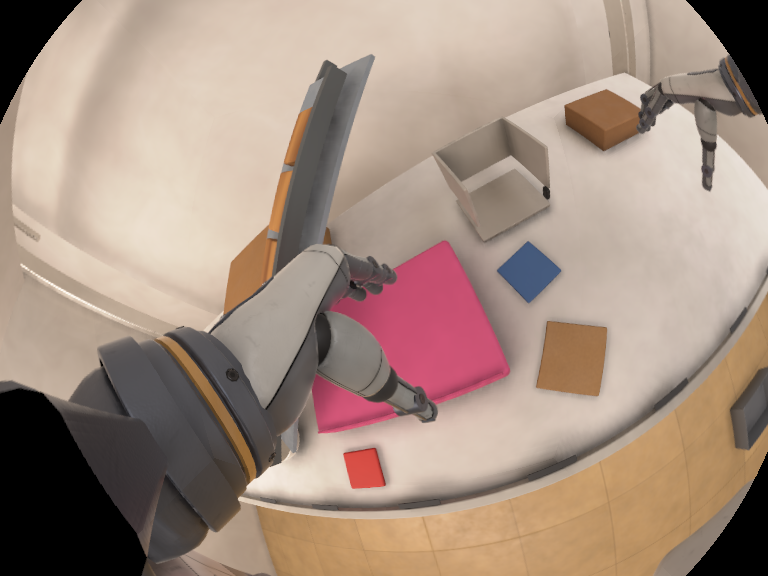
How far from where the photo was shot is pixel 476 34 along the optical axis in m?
0.458

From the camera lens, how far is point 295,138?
304 millimetres

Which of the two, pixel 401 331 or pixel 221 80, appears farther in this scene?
pixel 221 80

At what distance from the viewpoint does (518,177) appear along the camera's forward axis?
16.43 inches

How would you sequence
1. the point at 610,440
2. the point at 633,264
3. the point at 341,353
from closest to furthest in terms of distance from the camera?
the point at 341,353
the point at 610,440
the point at 633,264

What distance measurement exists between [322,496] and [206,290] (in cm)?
117.5

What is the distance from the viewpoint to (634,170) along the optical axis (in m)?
0.285

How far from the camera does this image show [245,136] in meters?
0.608

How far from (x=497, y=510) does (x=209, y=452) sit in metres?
1.349

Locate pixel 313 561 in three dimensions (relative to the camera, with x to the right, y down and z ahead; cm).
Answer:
(-50.9, 197.4, 97.9)

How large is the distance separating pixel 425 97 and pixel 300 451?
1.046 meters

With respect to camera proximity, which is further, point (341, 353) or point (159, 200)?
point (159, 200)

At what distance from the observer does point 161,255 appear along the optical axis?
2.737 ft

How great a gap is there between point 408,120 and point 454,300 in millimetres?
677

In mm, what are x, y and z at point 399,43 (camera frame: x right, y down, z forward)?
(45, -705, 480)

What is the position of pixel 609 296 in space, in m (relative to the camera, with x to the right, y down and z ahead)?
(0.341, 0.013, 0.272)

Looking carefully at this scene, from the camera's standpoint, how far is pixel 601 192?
322 mm

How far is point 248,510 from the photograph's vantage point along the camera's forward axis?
4.345ft

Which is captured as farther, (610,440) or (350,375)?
(610,440)

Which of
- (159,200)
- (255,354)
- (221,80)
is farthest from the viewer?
(159,200)

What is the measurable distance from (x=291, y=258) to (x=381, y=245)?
0.290 meters

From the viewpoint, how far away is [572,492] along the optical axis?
2.023ft

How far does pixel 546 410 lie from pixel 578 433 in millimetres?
64
